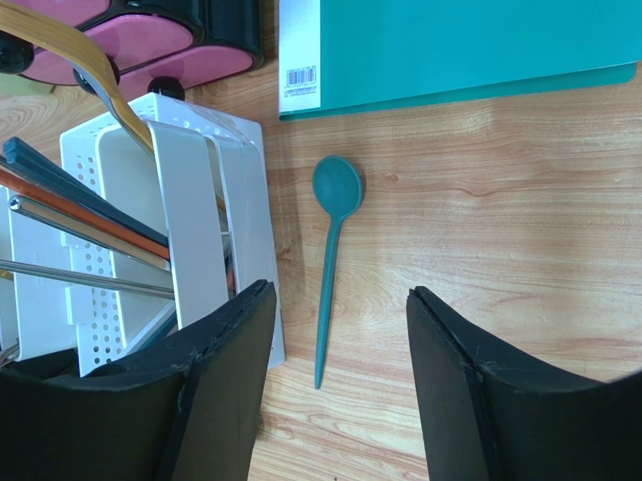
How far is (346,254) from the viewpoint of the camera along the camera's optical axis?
0.320m

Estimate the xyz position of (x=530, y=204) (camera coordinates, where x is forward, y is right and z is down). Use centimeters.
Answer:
(24.8, 12.4, -2.1)

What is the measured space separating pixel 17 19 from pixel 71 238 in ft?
0.703

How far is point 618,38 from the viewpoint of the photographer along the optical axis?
0.205 metres

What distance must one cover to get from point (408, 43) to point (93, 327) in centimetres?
31.3

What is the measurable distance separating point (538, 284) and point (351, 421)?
0.557 ft

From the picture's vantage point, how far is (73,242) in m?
0.338

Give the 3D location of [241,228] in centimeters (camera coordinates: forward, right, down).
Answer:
(26.9, -4.8, -0.8)

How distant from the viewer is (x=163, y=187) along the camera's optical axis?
0.700 feet

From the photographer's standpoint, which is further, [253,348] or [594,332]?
[594,332]

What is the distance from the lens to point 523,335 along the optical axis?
0.253m

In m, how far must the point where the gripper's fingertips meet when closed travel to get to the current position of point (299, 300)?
0.200

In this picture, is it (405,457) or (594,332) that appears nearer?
(594,332)

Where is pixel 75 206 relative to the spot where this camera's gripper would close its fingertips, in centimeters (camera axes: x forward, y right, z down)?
(1.6, -9.9, -3.0)

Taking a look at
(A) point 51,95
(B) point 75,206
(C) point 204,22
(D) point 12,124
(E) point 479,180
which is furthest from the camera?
(D) point 12,124

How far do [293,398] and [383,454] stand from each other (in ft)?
0.278

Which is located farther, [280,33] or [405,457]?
[280,33]

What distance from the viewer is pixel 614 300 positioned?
22.6cm

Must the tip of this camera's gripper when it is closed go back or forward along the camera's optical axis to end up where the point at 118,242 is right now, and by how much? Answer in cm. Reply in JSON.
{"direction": "forward", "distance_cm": 4.1}

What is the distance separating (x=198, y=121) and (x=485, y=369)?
0.259 meters

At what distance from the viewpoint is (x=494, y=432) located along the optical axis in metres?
0.061

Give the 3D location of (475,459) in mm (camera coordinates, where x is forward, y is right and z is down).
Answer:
(70, 26, 36)

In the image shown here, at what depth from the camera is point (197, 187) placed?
9.28 inches

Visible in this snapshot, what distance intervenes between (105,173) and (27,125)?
0.453 m

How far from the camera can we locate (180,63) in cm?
33.8

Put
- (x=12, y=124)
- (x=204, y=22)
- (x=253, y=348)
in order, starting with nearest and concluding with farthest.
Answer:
(x=253, y=348) < (x=204, y=22) < (x=12, y=124)

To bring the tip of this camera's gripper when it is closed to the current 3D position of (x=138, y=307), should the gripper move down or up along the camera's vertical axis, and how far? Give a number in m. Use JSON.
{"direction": "down", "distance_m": 0.021}
